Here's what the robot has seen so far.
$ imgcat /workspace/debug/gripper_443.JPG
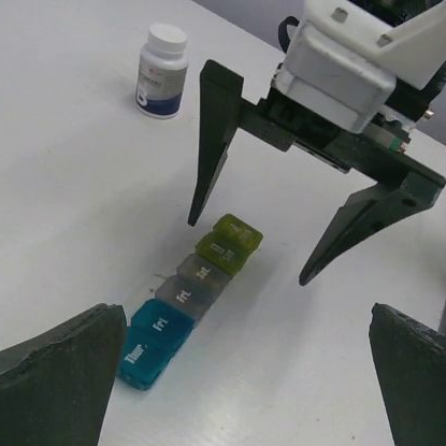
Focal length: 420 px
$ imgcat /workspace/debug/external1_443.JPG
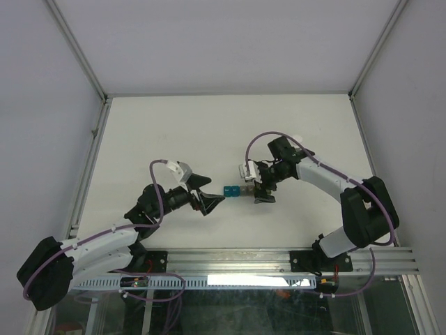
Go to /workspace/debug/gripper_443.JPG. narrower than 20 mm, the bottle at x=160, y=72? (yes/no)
no

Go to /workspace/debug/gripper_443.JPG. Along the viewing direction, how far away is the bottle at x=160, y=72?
434 mm

